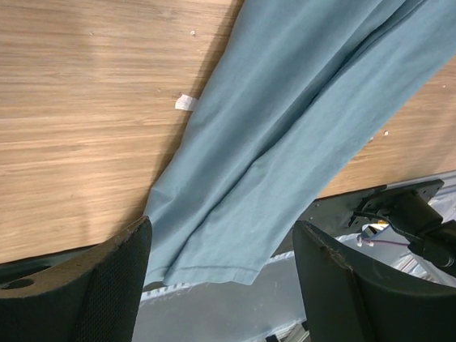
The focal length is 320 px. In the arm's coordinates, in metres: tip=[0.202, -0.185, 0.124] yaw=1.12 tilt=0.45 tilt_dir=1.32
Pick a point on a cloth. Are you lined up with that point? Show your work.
Cloth: at (320, 64)
Going straight down, the gripper lands at: (155, 103)
Gap right in the picture ~ 0.125 m
Gap up in the picture ~ 0.013 m
Picture right, in the arm's axes = (cos(yaw), sin(yaw)) = (cos(1.12), sin(1.12)) = (0.436, 0.900)
Picture up, in the arm's axes = (-sin(yaw), cos(yaw)) = (-0.900, 0.436)
Move = gap right * picture right + gap up * picture up = 0.125 * (0.436, 0.900) + 0.013 * (-0.900, 0.436) = (0.043, 0.118) m
Target = tip + move = (0.202, -0.185) + (0.043, 0.118) = (0.245, -0.067) m
Length of the move = sqrt(0.043**2 + 0.118**2) = 0.126 m
Lined up (within 0.02 m)? 0.126 >= 0.02, so no
